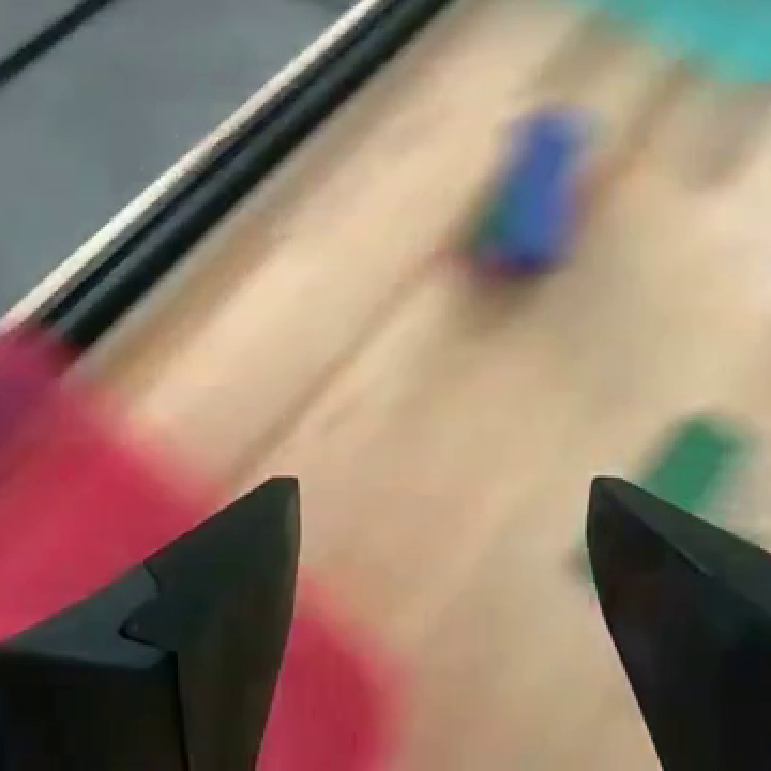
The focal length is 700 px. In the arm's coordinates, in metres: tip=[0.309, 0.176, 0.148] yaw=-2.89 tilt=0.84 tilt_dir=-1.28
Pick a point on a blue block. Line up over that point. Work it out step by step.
Blue block: pixel (527, 234)
Going straight down, the gripper lands at: (438, 650)
Offset right in the image ≈ 0.038 m
Offset up in the image ≈ 0.144 m
Image right, in the arm's axes = (cos(yaw), sin(yaw)) = (cos(-2.89), sin(-2.89)) = (-0.969, -0.249)
Image up, in the arm's axes = (-sin(yaw), cos(yaw)) = (0.249, -0.969)
Move = offset right · image right + offset up · image up = 0.038 · (-0.969, -0.249) + 0.144 · (0.249, -0.969) = (-0.001, -0.149) m
Goal = tip + move = (0.309, 0.176) + (-0.001, -0.149) = (0.308, 0.027) m
Length of the move = √((-0.001)² + (-0.149)²) = 0.149 m
Lined up before the move (within 0.02 m)? 0.149 ≥ 0.02, so no
